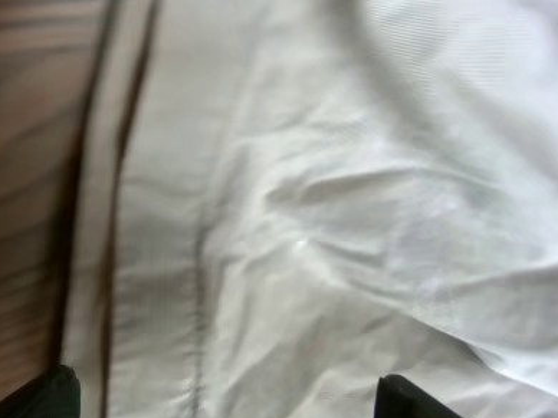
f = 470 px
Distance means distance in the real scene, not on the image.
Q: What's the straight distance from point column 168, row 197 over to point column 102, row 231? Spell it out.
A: Twenty-three millimetres.
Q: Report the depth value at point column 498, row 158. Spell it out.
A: One hundred ninety-two millimetres.
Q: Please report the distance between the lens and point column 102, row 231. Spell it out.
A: One hundred thirty-eight millimetres.
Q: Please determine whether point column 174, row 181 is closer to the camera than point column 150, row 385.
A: Yes.
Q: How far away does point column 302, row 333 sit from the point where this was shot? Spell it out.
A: One hundred eighty-six millimetres.
